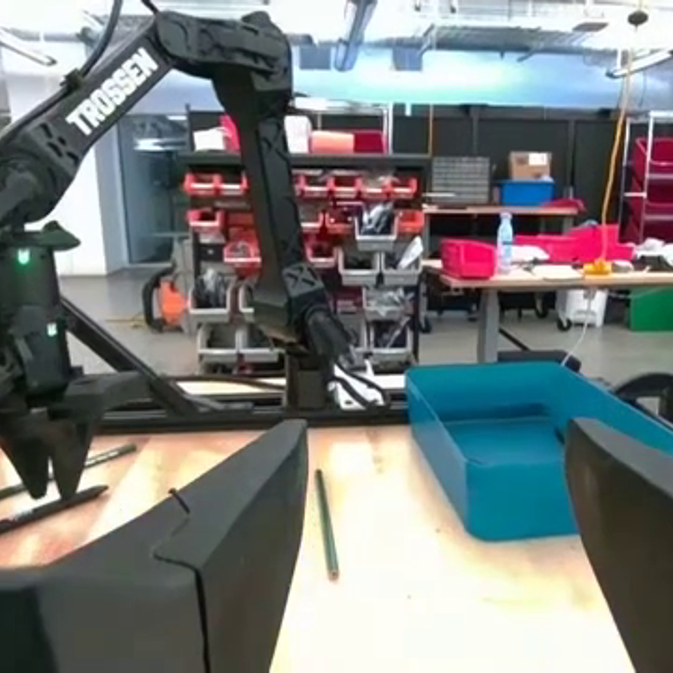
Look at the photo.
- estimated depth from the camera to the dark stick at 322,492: 53.1 centimetres
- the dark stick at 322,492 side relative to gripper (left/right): left
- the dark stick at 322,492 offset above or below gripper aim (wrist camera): 25.7 centimetres down
